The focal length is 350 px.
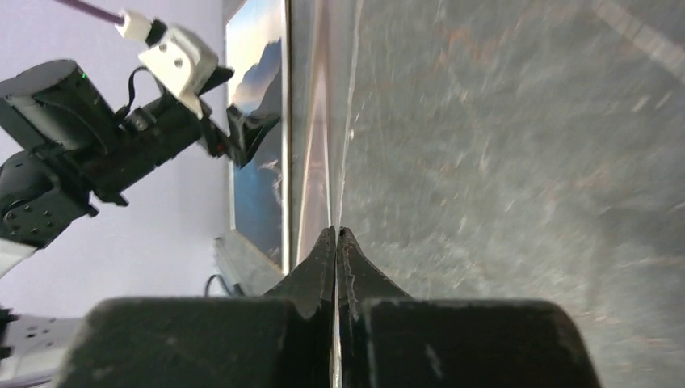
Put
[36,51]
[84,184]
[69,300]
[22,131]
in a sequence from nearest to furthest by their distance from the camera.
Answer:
[22,131], [84,184], [36,51], [69,300]

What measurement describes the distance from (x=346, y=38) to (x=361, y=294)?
29.4 cm

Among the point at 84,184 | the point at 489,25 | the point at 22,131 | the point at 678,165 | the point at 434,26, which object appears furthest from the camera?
the point at 84,184

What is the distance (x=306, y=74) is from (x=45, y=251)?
0.716 meters

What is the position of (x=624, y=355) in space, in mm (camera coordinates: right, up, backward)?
(124, -70, -151)

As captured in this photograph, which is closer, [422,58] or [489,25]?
[489,25]

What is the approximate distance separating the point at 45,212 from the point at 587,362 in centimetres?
40.2

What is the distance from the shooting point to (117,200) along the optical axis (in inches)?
13.88

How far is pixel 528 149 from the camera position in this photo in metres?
0.182

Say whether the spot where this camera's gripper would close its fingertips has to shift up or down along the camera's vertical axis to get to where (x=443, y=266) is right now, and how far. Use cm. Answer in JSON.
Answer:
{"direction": "down", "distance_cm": 3.2}

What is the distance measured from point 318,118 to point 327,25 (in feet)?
0.302

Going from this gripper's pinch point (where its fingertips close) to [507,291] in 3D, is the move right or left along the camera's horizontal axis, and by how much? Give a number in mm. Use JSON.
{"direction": "right", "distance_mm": 97}

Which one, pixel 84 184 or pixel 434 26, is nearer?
pixel 434 26

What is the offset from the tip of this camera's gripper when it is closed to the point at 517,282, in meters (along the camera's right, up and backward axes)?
(0.099, -0.031, -0.042)

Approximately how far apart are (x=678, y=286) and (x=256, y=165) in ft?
1.671

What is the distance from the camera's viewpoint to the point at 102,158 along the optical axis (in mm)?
321

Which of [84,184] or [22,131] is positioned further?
[84,184]

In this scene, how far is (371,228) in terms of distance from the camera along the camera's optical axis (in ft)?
1.004

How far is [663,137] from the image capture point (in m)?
0.135

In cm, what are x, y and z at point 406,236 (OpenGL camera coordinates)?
(5.1, -3.1, -26.8)

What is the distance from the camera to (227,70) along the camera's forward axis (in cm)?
45.0

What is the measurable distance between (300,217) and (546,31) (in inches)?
12.69

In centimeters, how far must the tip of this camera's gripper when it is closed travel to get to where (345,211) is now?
19.4

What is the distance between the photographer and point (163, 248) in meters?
0.846

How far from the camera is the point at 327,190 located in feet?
1.214

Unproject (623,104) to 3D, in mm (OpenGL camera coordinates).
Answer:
(119, 38, -145)

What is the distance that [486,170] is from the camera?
20.4cm
